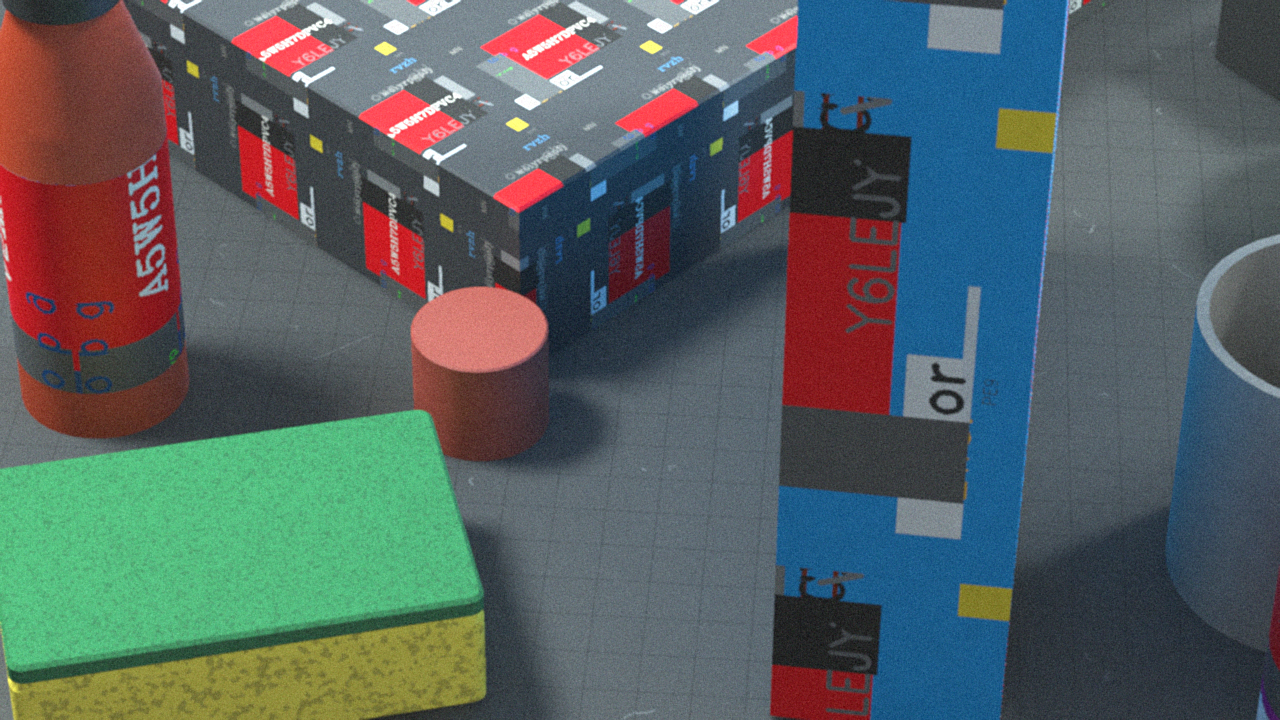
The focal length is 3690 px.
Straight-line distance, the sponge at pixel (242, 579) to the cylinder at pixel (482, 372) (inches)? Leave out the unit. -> 3.9
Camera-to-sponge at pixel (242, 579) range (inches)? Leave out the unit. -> 34.0
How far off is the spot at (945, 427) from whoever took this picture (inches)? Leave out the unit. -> 32.1
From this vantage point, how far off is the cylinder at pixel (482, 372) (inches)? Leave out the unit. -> 36.7
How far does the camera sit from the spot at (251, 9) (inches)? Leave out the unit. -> 40.0
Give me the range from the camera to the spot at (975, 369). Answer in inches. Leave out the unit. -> 31.7
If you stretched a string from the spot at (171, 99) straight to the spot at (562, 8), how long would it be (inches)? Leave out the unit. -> 4.5
